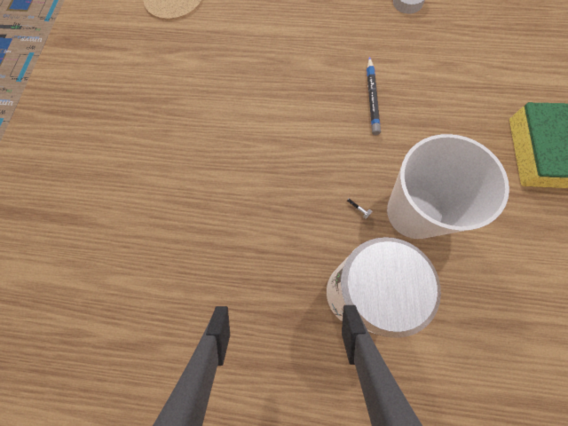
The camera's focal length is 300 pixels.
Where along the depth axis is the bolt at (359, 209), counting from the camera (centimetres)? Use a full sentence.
The estimated depth of the bolt at (359, 209) from the camera is 33.4 centimetres.
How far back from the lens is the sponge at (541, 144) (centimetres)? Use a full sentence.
The sponge at (541, 144) has a depth from the camera of 32.1 centimetres.
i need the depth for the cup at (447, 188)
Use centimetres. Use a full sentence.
In this image, the depth of the cup at (447, 188) is roughly 31.6 centimetres.
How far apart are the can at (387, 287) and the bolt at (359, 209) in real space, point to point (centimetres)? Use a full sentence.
In the real scene, the can at (387, 287) and the bolt at (359, 209) are separated by 14.7 centimetres, point to point.
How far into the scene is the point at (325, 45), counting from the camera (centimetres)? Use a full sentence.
In camera coordinates, the point at (325, 45) has a depth of 41.7 centimetres.
